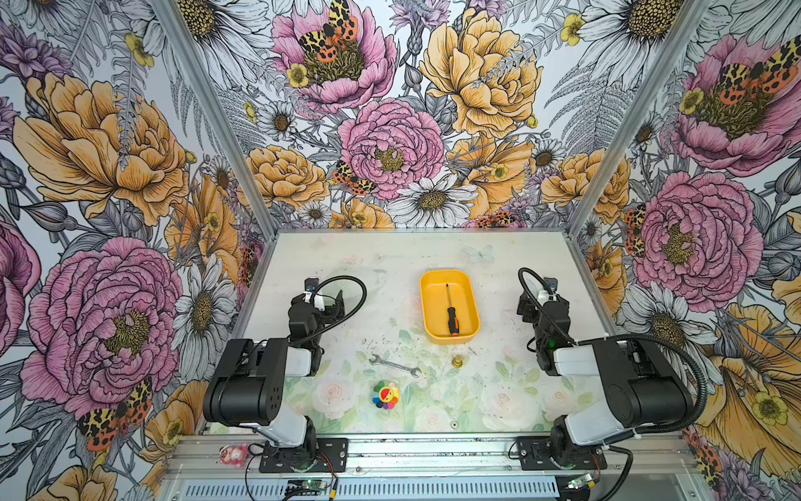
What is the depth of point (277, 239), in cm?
123.4
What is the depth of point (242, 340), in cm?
52.1
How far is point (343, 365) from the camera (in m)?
0.90
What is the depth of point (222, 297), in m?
0.96
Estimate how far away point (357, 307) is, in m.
0.73
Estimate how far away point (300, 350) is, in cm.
66.3
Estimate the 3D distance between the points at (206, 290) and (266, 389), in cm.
56.3
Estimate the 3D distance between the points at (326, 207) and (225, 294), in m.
0.45
